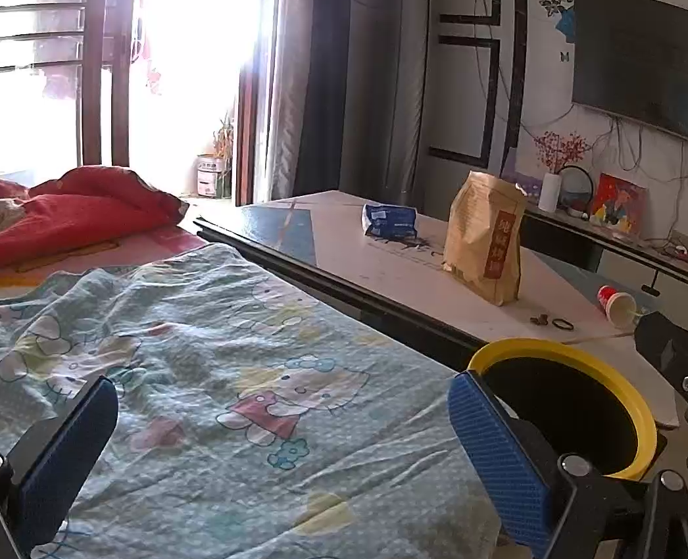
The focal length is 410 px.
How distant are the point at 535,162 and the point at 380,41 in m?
1.13

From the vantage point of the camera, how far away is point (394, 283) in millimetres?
874

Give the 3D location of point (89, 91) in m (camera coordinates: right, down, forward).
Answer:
(-1.001, -0.775, 1.273)

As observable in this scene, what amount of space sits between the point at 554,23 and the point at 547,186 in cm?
99.9

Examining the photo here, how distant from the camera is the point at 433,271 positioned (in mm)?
960

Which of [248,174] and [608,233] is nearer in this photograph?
[608,233]

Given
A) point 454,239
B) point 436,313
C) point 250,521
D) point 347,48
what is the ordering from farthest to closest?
point 347,48
point 454,239
point 436,313
point 250,521

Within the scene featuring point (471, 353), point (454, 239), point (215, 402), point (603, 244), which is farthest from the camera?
point (603, 244)

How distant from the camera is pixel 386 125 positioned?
2.25 metres

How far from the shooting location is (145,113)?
7.064 feet

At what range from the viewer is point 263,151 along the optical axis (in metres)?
1.98

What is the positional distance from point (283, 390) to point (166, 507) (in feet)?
0.44

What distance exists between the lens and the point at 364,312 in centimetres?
84.9

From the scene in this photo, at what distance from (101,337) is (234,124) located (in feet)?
6.49

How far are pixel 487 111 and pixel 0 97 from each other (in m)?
2.52

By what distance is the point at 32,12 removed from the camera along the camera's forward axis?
965 mm

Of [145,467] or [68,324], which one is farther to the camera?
[68,324]

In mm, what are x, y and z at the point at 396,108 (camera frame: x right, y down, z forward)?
(328, -981, 2190)

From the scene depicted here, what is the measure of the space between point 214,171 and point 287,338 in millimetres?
2889

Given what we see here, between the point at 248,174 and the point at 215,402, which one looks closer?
the point at 215,402

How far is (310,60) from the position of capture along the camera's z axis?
5.856 ft

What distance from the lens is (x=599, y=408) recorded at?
1.551 feet

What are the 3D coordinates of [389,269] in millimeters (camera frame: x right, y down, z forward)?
(105, -22, 938)
